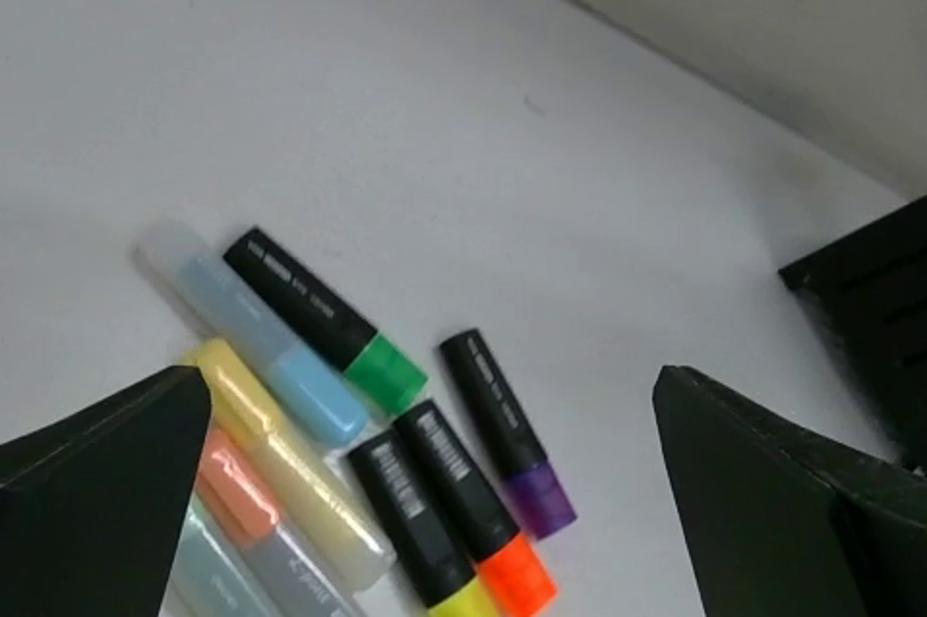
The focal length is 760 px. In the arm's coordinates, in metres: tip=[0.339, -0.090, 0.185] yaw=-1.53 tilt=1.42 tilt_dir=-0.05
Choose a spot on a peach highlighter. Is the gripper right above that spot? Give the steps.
Peach highlighter: pixel (268, 528)
Spot straight below the gripper: (210, 535)
Error right in the image ≈ 0.021 m
Error up in the image ≈ 0.004 m
Image right, in the arm's axes = (cos(yaw), sin(yaw)) = (cos(-1.53), sin(-1.53)) = (0.041, -0.999)
Image up, in the arm's axes = (-sin(yaw), cos(yaw)) = (0.999, 0.041)
Move = error right * image right + error up * image up = 0.021 * (0.041, -0.999) + 0.004 * (0.999, 0.041) = (0.005, -0.021) m
Goal = tip + move = (0.339, -0.090) + (0.005, -0.021) = (0.344, -0.111) m
Length of the move = sqrt(0.005^2 + (-0.021)^2) = 0.022 m
Lined up (within 0.02 m)? 0.022 >= 0.02, so no
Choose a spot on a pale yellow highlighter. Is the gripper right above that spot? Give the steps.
Pale yellow highlighter: pixel (289, 453)
Spot straight below the gripper: (210, 535)
Error right in the image ≈ 0.025 m
Error up in the image ≈ 0.034 m
Image right, in the arm's axes = (cos(yaw), sin(yaw)) = (cos(-1.53), sin(-1.53)) = (0.041, -0.999)
Image up, in the arm's axes = (-sin(yaw), cos(yaw)) = (0.999, 0.041)
Move = error right * image right + error up * image up = 0.025 * (0.041, -0.999) + 0.034 * (0.999, 0.041) = (0.035, -0.024) m
Goal = tip + move = (0.339, -0.090) + (0.035, -0.024) = (0.374, -0.114) m
Length of the move = sqrt(0.035^2 + (-0.024)^2) = 0.042 m
Lined up (within 0.02 m)? 0.042 >= 0.02, so no
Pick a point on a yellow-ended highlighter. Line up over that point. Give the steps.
Yellow-ended highlighter: pixel (424, 550)
Spot straight below the gripper: (210, 535)
Error right in the image ≈ 0.087 m
Error up in the image ≈ 0.002 m
Image right, in the arm's axes = (cos(yaw), sin(yaw)) = (cos(-1.53), sin(-1.53)) = (0.041, -0.999)
Image up, in the arm's axes = (-sin(yaw), cos(yaw)) = (0.999, 0.041)
Move = error right * image right + error up * image up = 0.087 * (0.041, -0.999) + 0.002 * (0.999, 0.041) = (0.006, -0.087) m
Goal = tip + move = (0.339, -0.090) + (0.006, -0.087) = (0.345, -0.177) m
Length of the move = sqrt(0.006^2 + (-0.087)^2) = 0.087 m
Lined up before the move (within 0.02 m)? 0.087 >= 0.02, so no
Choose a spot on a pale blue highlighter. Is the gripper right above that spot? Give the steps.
Pale blue highlighter: pixel (268, 347)
Spot straight below the gripper: (210, 535)
Error right in the image ≈ 0.011 m
Error up in the image ≈ 0.076 m
Image right, in the arm's axes = (cos(yaw), sin(yaw)) = (cos(-1.53), sin(-1.53)) = (0.041, -0.999)
Image up, in the arm's axes = (-sin(yaw), cos(yaw)) = (0.999, 0.041)
Move = error right * image right + error up * image up = 0.011 * (0.041, -0.999) + 0.076 * (0.999, 0.041) = (0.076, -0.008) m
Goal = tip + move = (0.339, -0.090) + (0.076, -0.008) = (0.415, -0.098) m
Length of the move = sqrt(0.076^2 + (-0.008)^2) = 0.076 m
Lined up (within 0.02 m)? 0.076 >= 0.02, so no
